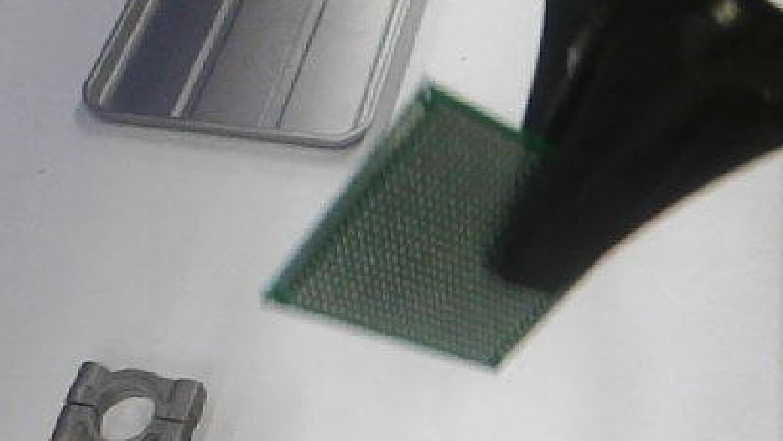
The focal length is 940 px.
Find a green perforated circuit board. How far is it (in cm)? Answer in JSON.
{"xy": [395, 261], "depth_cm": 20.7}
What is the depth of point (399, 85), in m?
0.449
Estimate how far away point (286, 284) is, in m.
0.201
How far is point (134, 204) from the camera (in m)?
0.429
